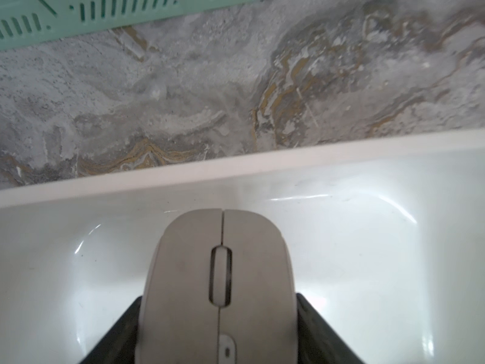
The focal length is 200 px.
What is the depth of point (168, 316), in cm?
7.2
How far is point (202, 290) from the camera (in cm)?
7.4
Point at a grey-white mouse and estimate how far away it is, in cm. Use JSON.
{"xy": [218, 306], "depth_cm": 7.2}
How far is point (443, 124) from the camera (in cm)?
11.8
